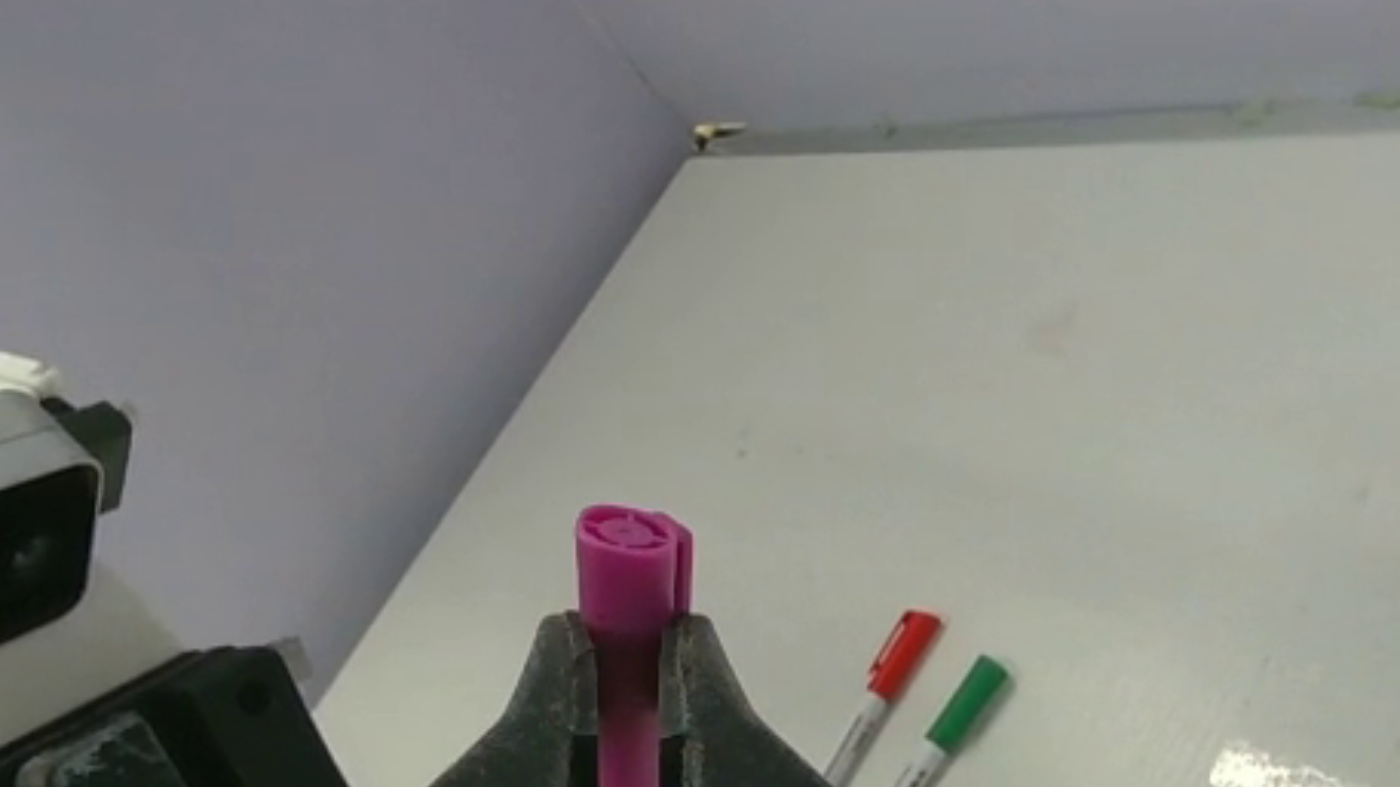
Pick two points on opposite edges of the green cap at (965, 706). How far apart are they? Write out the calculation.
Real size ~ 3.9 cm
Edges: (938, 743), (997, 664)
Size in the image = sqrt((997 - 938)**2 + (743 - 664)**2) = 99 px
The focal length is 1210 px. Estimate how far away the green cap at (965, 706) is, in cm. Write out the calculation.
Depth = focal length * real size / size in the image = 1210 * 3.9 / 99 = 47.7 cm
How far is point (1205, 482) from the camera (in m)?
0.468
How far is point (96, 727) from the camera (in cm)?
21.2
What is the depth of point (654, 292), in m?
0.805
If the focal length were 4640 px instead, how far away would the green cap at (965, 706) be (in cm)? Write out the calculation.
Depth = focal length * real size / size in the image = 4640 * 3.9 / 99 = 182.8 cm
